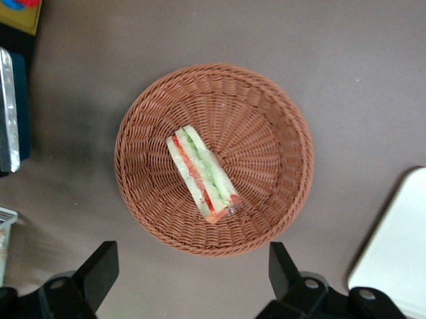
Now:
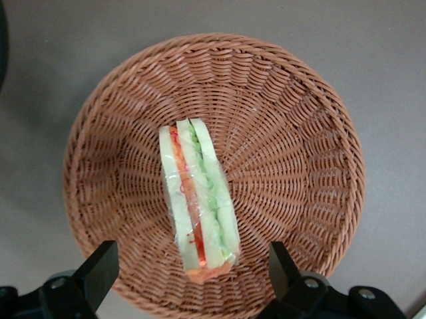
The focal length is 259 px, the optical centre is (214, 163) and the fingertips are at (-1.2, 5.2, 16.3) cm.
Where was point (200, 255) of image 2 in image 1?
[210, 208]
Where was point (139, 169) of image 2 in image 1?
[163, 169]
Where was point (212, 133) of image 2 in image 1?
[201, 131]
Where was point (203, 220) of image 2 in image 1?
[207, 188]
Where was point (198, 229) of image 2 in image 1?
[205, 194]
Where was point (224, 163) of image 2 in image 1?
[215, 147]
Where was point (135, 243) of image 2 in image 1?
[177, 217]
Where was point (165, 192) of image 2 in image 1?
[183, 178]
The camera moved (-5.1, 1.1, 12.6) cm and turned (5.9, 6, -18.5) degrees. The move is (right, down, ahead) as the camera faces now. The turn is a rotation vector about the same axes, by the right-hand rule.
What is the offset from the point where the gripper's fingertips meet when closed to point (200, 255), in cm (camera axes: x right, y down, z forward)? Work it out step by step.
Match in image 1: (210, 208)
Lens distortion: small
Without the rotation = (210, 208) rotated by (-5.9, -6, 18.5) degrees = (164, 228)
Disparity in x = 164 - 200 = -36 px
Pixels from centre = 164 - 214 = -50 px
Depth = (focal length × move right - pixels from centre × move ahead) / disparity = (259 × (-5.1) - (-50) × 12.6) / (-36) = (-1320.9 - (-630)) / (-36) = -690.9 / (-36) = 19.2 cm
Right of the camera = (x - centre x) × depth / focal length = (200 - 214) × 19.2 / 259 = -1.0 cm
Down from the camera = (y - centre y) × depth / focal length = (255 - 163) × 19.2 / 259 = 6.8 cm
Offset = (right, down, depth) - fingertips = (-1.0, 6.8, 19.2) - (-1.2, 5.2, 16.3) = (0.2, 1.6, 2.9) cm
Between the fingers? no
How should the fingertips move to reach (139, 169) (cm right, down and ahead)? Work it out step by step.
Match in image 1: (163, 169)
Lens distortion: small
Without the rotation = (163, 169) rotated by (-5.9, -6, 18.5) degrees = (131, 174)
Disparity in x = 131 - 139 = -8 px, too small to triangulate
Estimated depth ≈ 29.1 cm
Right of the camera = (x - centre x) × depth / focal length = (139 - 214) × 29.1 / 259 = -8.4 cm
Down from the camera = (y - centre y) × depth / focal length = (169 - 163) × 29.1 / 259 = 0.7 cm
Offset = (right, down, depth) - fingertips = (-8.4, 0.7, 29.1) - (-1.2, 5.2, 16.3) = (-7.2, -4.5, 12.8) cm
Between the fingers? no
